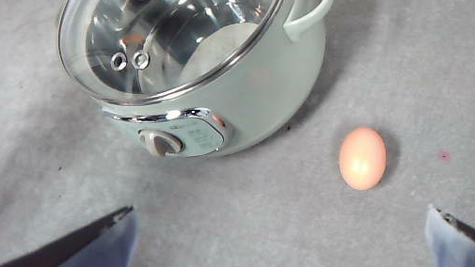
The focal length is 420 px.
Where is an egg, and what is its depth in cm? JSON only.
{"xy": [362, 158], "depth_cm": 37.5}
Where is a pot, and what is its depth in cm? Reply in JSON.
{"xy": [209, 53], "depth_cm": 49.8}
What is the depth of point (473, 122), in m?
0.394
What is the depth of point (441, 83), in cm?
42.1
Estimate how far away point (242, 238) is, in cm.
41.8
